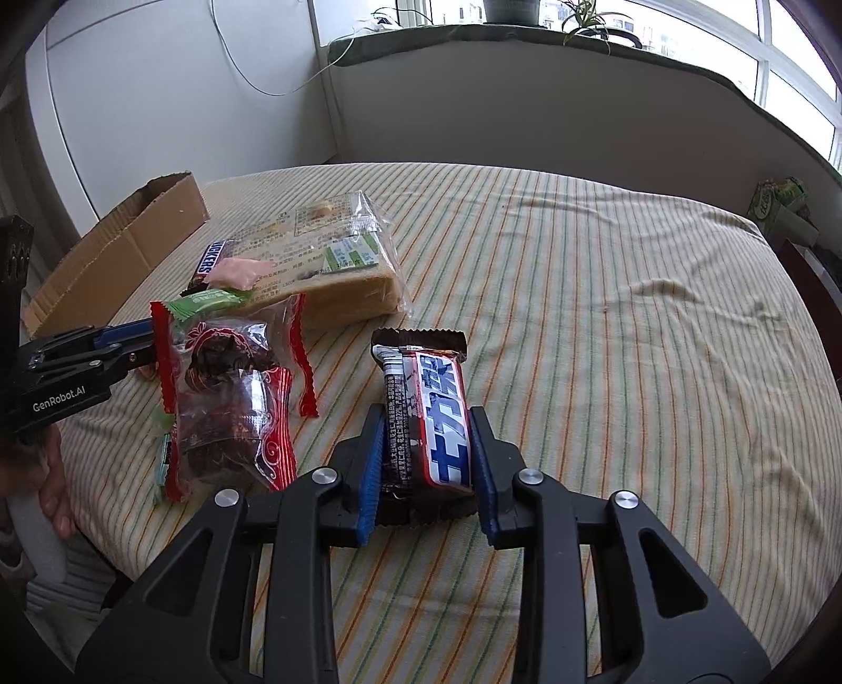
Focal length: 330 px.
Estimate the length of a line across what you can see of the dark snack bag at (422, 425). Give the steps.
True span: about 2.7 cm
Opposite edges: (388, 427), (467, 424)
Span in pixels = sqrt((467 - 388)^2 + (427 - 424)^2) = 79 px
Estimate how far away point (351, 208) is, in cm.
17.6
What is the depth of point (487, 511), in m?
0.070
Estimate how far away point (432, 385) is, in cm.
11.5
